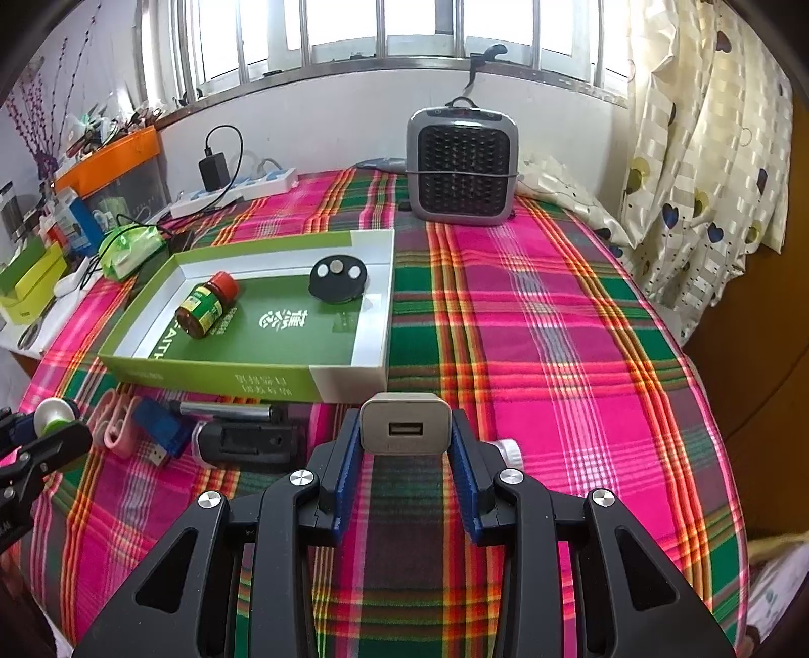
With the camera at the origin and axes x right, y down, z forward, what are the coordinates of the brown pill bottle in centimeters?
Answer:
-15.5, -2.8, 20.9
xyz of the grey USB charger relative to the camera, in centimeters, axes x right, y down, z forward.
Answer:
0.1, 3.0, 10.9
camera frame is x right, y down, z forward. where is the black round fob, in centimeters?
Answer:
-5.0, -4.7, 23.6
